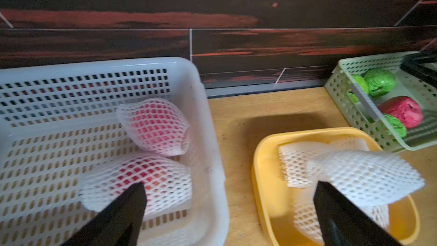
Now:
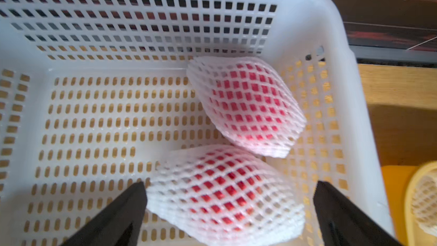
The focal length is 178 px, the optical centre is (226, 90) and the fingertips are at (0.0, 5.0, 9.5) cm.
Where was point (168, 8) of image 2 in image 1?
[101, 79]
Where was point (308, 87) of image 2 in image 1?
[191, 108]
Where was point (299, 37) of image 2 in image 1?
[183, 83]
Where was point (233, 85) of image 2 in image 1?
[143, 114]
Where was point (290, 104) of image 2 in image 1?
[177, 117]
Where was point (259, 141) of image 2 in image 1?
[161, 143]
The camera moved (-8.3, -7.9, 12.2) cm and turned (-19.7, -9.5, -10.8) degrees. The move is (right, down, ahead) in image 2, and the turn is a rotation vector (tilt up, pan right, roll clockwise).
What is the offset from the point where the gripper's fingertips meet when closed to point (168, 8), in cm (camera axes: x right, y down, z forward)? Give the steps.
In image 1: (101, 79)
Lens distortion: small
Corrected for the turn = (101, 79) rotated by (19.7, 9.5, 10.8) degrees = (141, -3)
Disparity in x = 141 - 168 = -27 px
Pixels from centre = 141 - 226 = -85 px
Depth = (focal length * move right - pixels from centre * move ahead) / disparity = (178 * (-8.3) - (-85) * 12.2) / (-27) = (-1477.4 - (-1037)) / (-27) = -440.4 / (-27) = 16.3 cm
Right of the camera: about -5.4 cm
Down from the camera: about -7.1 cm
From the fingertips = (right, down, depth) - fingertips = (-5.4, -7.1, 16.3) - (0.0, 5.0, 9.5) = (-5.4, -12.1, 6.8) cm
Between the fingers? no
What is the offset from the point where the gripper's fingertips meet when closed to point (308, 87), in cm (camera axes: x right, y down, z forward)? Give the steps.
In image 1: (191, 108)
Lens distortion: small
Corrected for the turn = (191, 108) rotated by (19.7, 9.5, 10.8) degrees = (224, 42)
Disparity in x = 224 - 308 = -84 px
Pixels from centre = 224 - 226 = -2 px
Depth = (focal length * move right - pixels from centre * move ahead) / disparity = (178 * (-8.3) - (-2) * 12.2) / (-84) = (-1477.4 - (-24.4)) / (-84) = -1453 / (-84) = 17.3 cm
Right of the camera = (x - centre x) * depth / focal length = (308 - 226) * 17.3 / 178 = 8.0 cm
Down from the camera = (y - centre y) * depth / focal length = (87 - 90) * 17.3 / 178 = -0.3 cm
From the fingertips = (right, down, depth) - fingertips = (8.0, -0.3, 17.3) - (0.0, 5.0, 9.5) = (8.0, -5.3, 7.8) cm
Between the fingers? no
